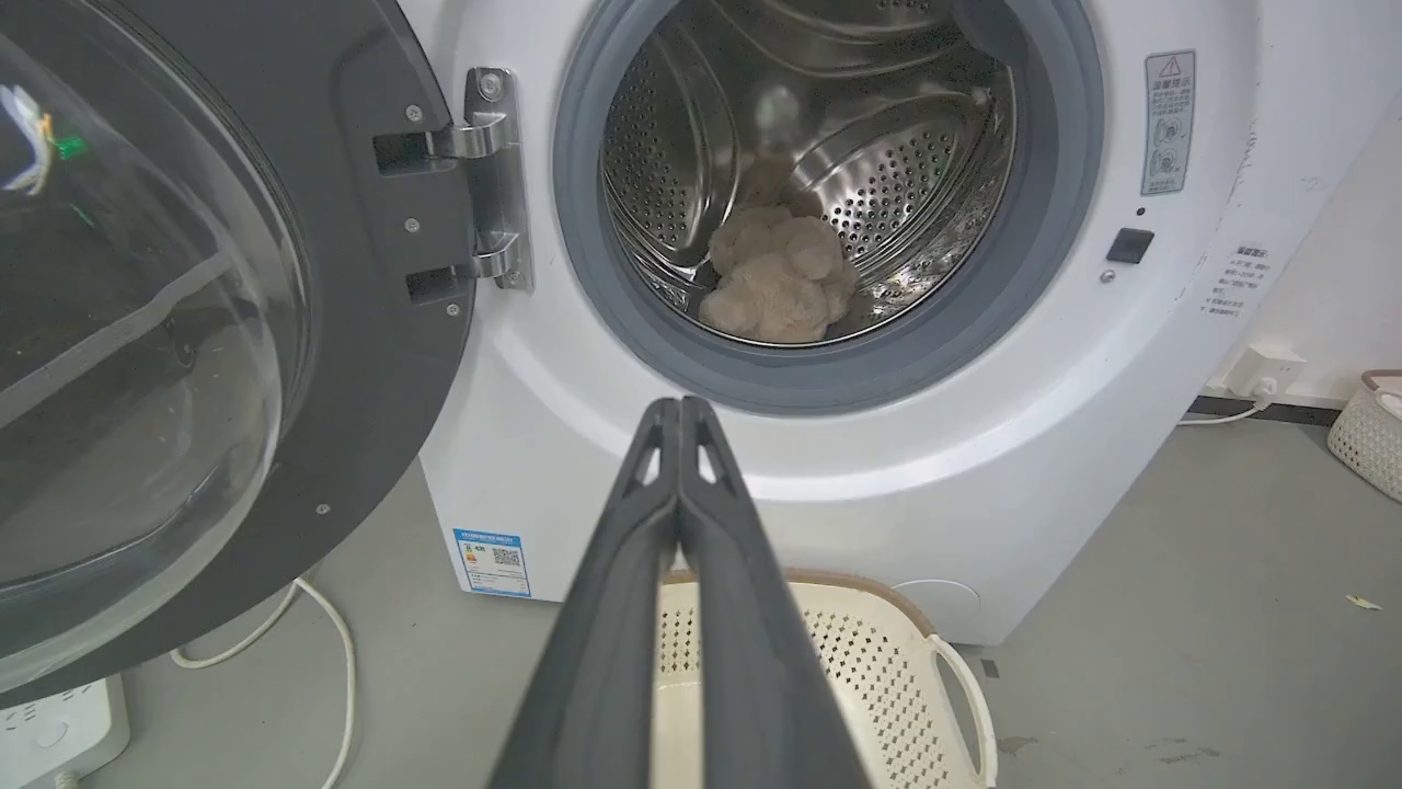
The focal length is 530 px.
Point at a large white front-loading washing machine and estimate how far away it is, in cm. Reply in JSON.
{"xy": [299, 162], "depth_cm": 24.3}
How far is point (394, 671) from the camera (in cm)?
55.1
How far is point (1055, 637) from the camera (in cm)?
62.7
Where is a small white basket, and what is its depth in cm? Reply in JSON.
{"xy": [878, 644], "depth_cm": 50.9}
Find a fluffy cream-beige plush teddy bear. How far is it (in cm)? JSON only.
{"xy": [776, 302], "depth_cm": 60.5}
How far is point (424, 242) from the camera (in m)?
0.298
